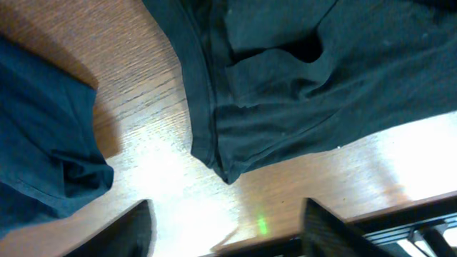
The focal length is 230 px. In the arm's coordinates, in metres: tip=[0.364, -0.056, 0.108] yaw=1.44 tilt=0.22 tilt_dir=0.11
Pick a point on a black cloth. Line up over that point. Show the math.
Black cloth: pixel (313, 72)
Going straight down, the gripper lands at: (221, 85)
Offset right in the picture ~ 0.067 m
Offset up in the picture ~ 0.014 m
Picture right, in the arm's axes = (cos(yaw), sin(yaw)) = (cos(1.44), sin(1.44)) = (0.130, 0.991)
Picture up, in the arm's axes = (-sin(yaw), cos(yaw)) = (-0.991, 0.130)
Move = offset right * picture right + offset up * picture up = 0.067 * (0.130, 0.991) + 0.014 * (-0.991, 0.130) = (-0.005, 0.068) m
New position = tip + move = (0.364, -0.056) + (-0.005, 0.068) = (0.359, 0.012) m
Distance to move = sqrt((-0.005)**2 + 0.068**2) = 0.068 m
Already lined up (within 0.02 m)? 0.068 >= 0.02, so no
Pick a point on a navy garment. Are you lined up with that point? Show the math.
Navy garment: pixel (56, 173)
Going straight down, the gripper lands at: (221, 85)
Offset right in the picture ~ -0.128 m
Offset up in the picture ~ -0.052 m
Picture right, in the arm's axes = (cos(yaw), sin(yaw)) = (cos(1.44), sin(1.44)) = (0.130, 0.991)
Picture up, in the arm's axes = (-sin(yaw), cos(yaw)) = (-0.991, 0.130)
Move = offset right * picture right + offset up * picture up = -0.128 * (0.130, 0.991) + (-0.052) * (-0.991, 0.130) = (0.035, -0.134) m
New position = tip + move = (0.364, -0.056) + (0.035, -0.134) = (0.399, -0.190) m
Distance to move = sqrt(0.035**2 + (-0.134)**2) = 0.138 m
Lined up (within 0.02 m)? 0.138 >= 0.02, so no
